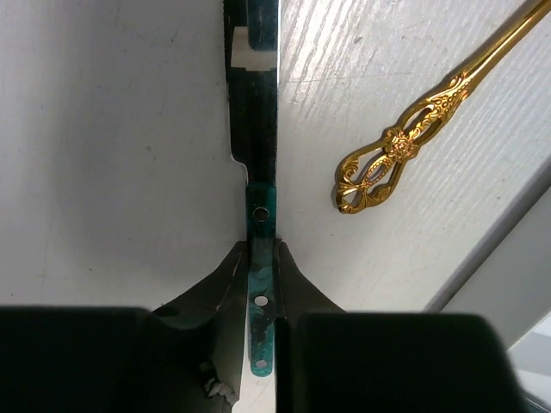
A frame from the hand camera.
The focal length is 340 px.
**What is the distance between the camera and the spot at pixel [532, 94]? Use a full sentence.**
From the lens, the spot at pixel [532, 94] is about 123 mm away.

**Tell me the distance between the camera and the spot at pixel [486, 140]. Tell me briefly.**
The spot at pixel [486, 140] sits 131 mm from the camera.

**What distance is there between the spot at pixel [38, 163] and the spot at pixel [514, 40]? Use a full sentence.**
In the real scene, the spot at pixel [38, 163] and the spot at pixel [514, 40] are separated by 173 mm, point to point.

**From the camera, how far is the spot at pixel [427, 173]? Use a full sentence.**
Judging by eye, the spot at pixel [427, 173] is 137 mm from the camera.

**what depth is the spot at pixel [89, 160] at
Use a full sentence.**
The spot at pixel [89, 160] is at a depth of 123 mm.

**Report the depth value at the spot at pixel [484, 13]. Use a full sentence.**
From where the picture was taken, the spot at pixel [484, 13] is about 109 mm away.

